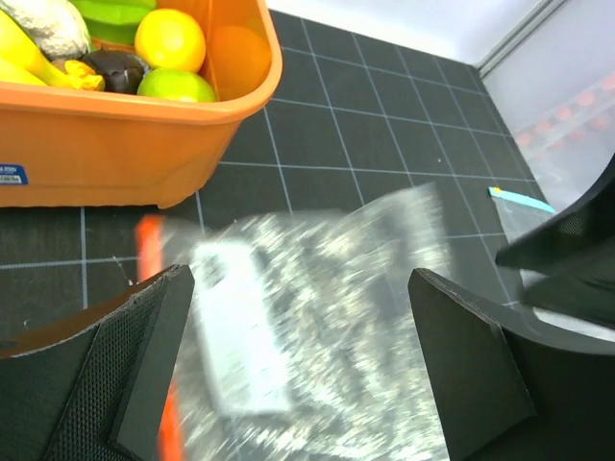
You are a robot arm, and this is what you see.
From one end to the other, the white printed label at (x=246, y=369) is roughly 16 centimeters.
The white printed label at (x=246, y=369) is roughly 6 centimeters across.
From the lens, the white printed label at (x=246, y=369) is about 32 centimeters away.
